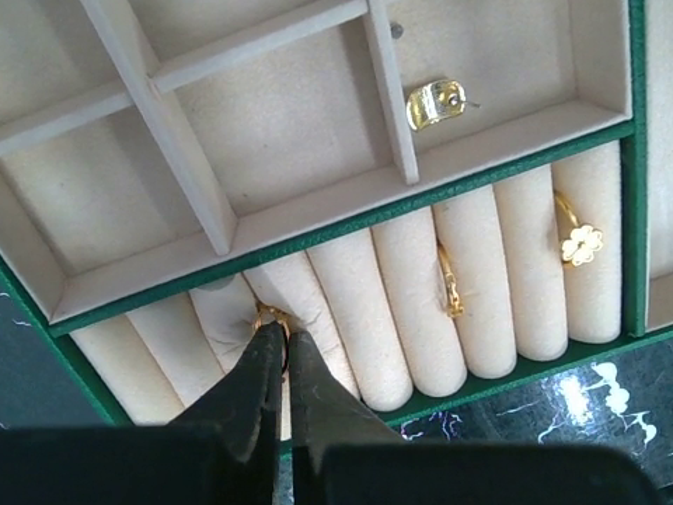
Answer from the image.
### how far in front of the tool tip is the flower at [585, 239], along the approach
0.4 inches

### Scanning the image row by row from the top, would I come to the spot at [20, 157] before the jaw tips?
yes

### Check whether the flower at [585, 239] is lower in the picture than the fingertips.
no

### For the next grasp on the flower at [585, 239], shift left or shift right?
right

